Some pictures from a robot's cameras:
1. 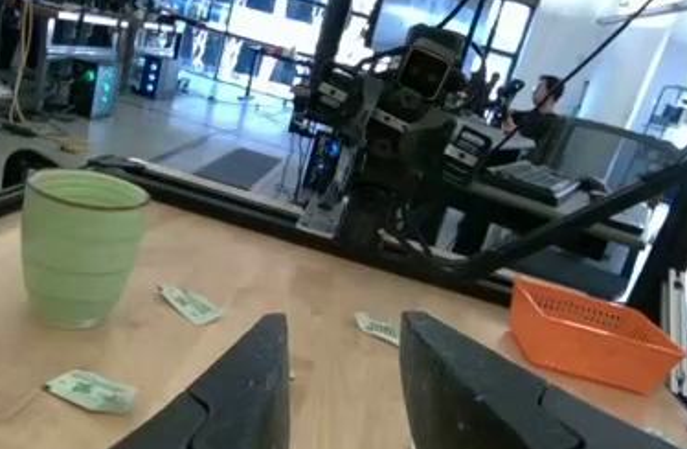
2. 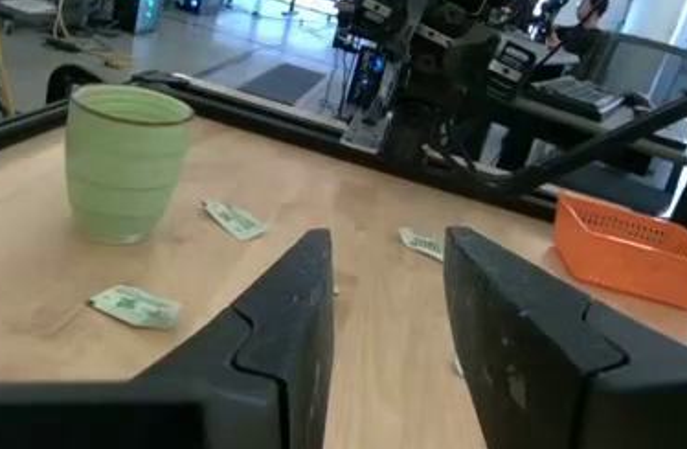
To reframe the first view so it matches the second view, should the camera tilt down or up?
Down.

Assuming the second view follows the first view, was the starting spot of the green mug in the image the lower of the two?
Yes.

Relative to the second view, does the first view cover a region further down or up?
Up.

